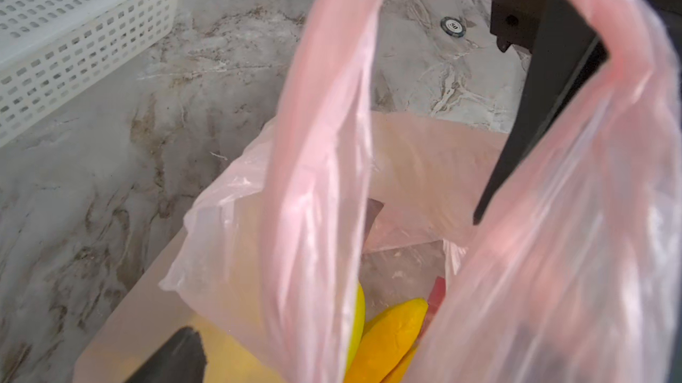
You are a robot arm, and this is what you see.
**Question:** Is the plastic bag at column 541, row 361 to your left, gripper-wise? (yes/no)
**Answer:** no

